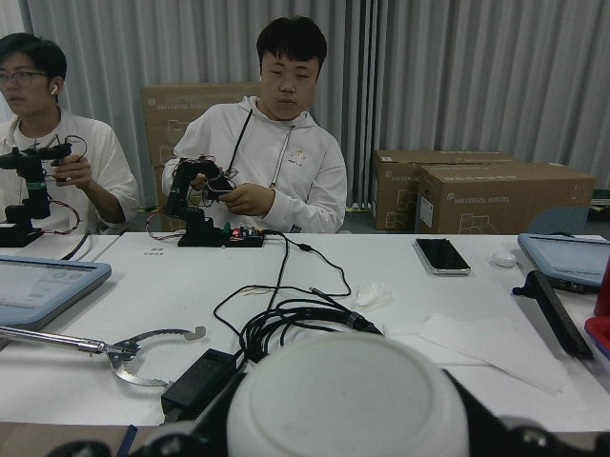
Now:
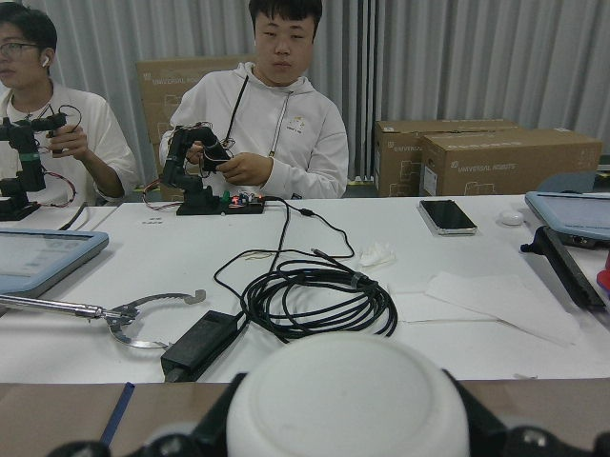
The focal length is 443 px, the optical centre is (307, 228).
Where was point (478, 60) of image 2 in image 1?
[475, 94]
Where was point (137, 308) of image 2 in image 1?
[138, 344]
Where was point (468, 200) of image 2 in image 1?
[462, 239]
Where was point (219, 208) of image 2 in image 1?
[220, 240]
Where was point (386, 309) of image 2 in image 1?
hidden
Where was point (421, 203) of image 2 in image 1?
[417, 241]
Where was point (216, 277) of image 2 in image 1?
[216, 313]
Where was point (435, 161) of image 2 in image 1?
[431, 192]
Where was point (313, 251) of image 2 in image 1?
[311, 290]
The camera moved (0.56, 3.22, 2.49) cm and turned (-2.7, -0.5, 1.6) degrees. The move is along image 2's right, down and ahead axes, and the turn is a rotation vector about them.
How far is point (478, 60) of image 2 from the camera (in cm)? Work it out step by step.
Same point in image 1: (475, 94)
Lens distortion: small
Corrected for the turn = (475, 94) rotated by (2.7, 0.5, -1.6) degrees = (478, 66)
Disparity in y = 66 - 60 = 6 px, too small to triangulate
Depth by eye ≈ 303.7 cm
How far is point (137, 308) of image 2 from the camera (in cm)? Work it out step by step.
Same point in image 1: (138, 344)
Lens distortion: small
Corrected for the turn = (138, 344) rotated by (2.7, 0.5, -1.6) degrees = (147, 326)
Disparity in y = 326 - 308 = 18 px
Pixels from centre = 326 - 228 = 98 px
Depth = (focal length * move down - pixels from centre * move ahead) / disparity = (443 * 3.22 - 98 * 2.49) / 18 = (1426.46 - 244.02) / 18 = 1182.44 / 18 = 65.7 cm
